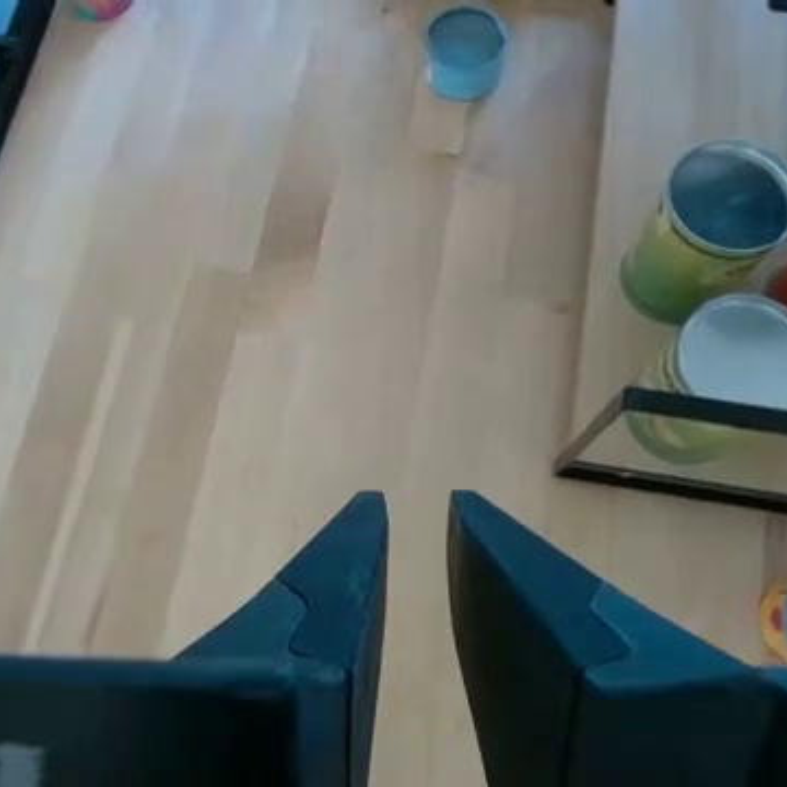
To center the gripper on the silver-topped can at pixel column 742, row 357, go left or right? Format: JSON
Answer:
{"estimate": "right"}
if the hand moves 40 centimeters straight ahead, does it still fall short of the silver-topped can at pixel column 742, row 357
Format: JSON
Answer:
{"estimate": false}
